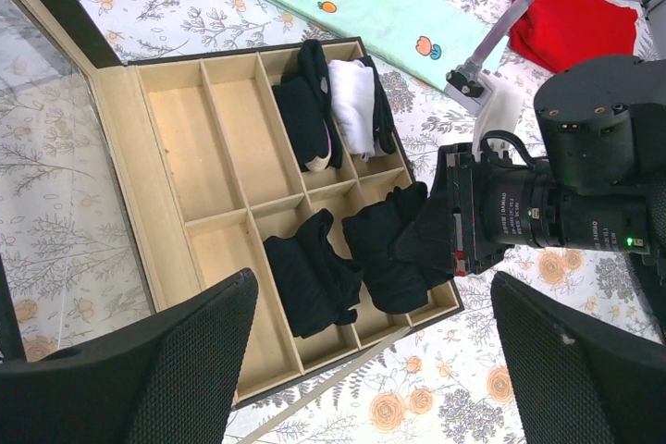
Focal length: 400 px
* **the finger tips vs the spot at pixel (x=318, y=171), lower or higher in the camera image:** lower
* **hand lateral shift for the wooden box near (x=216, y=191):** 17 cm left
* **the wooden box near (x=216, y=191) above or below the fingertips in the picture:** above
